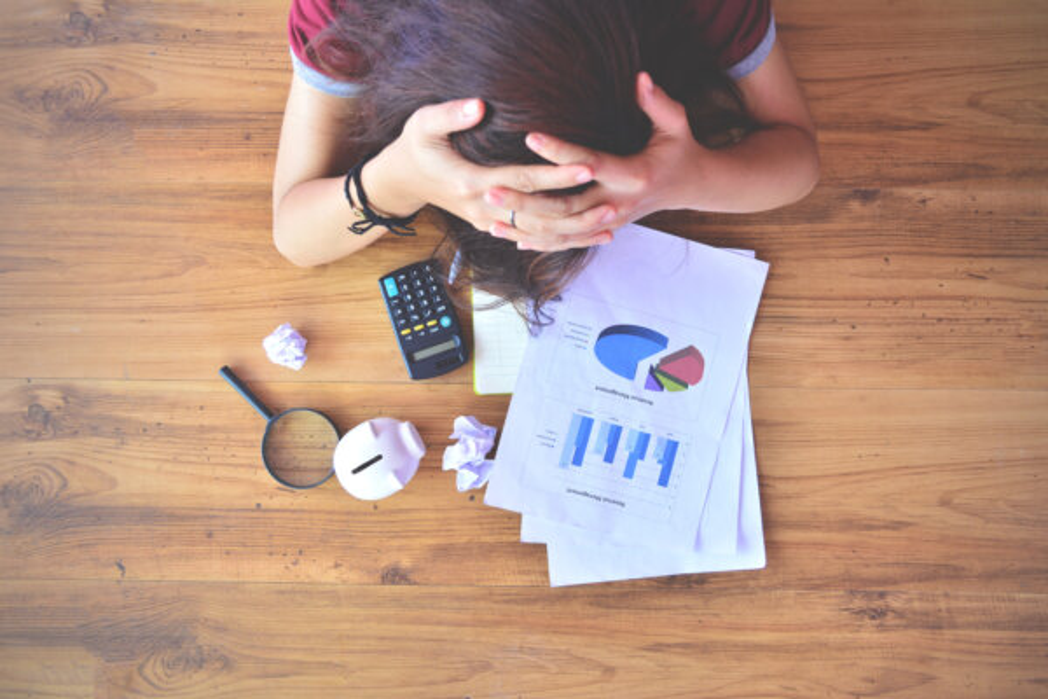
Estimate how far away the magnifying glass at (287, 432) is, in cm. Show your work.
Endpoints: (219, 374), (341, 433)
Physical size ~ 16.1 cm
Apparent size = sqrt((341 - 219)**2 + (433 - 374)**2) = 136 px
Focal length ~ 620 px
Distance = focal length * physical size / apparent size = 620 * 16.1 / 136 = 73.4 cm
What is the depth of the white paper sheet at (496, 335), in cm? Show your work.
Endpoints: (496, 296), (498, 394)
Physical size ~ 11.6 cm
Apparent size = sqrt((498 - 496)**2 + (394 - 296)**2) = 98 px
Distance = focal length * physical size / apparent size = 620 * 11.6 / 98 = 73.4 cm
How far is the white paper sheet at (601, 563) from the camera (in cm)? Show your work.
Endpoints: (521, 520), (763, 520)
Physical size ~ 27.8 cm
Apparent size = 763 - 521 = 242 px
Distance = focal length * physical size / apparent size = 620 * 27.8 / 242 = 71.2 cm
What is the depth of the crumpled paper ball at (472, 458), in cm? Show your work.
Endpoints: (468, 415), (468, 491)
Physical size ~ 8.6 cm
Apparent size = 491 - 415 = 76 px
Distance = focal length * physical size / apparent size = 620 * 8.6 / 76 = 70.2 cm
